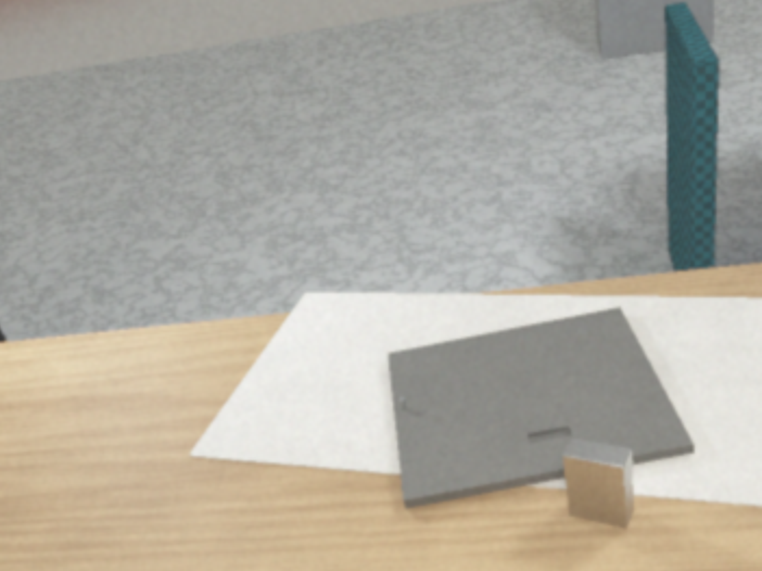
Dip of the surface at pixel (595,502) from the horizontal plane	90 degrees
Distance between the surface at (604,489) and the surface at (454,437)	14.2 cm
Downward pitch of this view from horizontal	30 degrees
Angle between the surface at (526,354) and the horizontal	0 degrees
